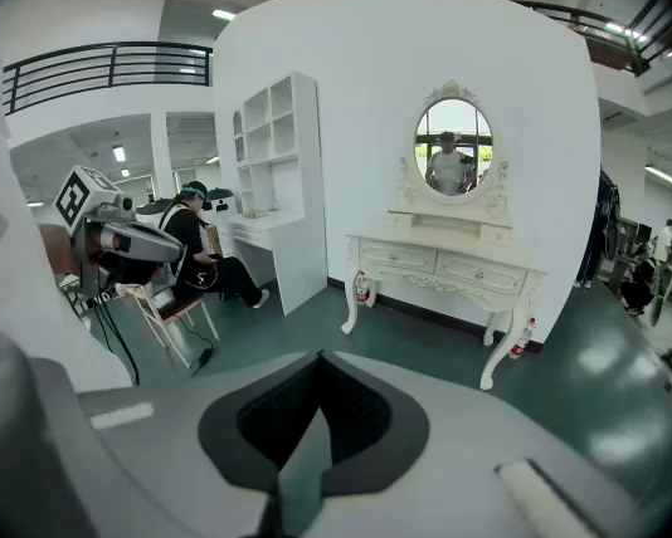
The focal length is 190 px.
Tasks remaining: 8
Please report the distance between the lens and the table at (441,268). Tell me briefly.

Estimated at 0.91m.

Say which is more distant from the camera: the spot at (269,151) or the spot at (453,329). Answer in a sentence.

I think the spot at (269,151).

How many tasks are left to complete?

8 tasks

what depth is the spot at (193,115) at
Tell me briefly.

Maybe 1.92m.

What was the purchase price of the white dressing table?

The photo cannot show its price.

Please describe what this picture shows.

The picture shows a large indoor space with a green floor, where a white dressing table with an oval mirror stands against a white wall beside a white desk with shelves, and a person in dark clothing sits on a chair to the left.

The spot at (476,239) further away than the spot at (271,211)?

No

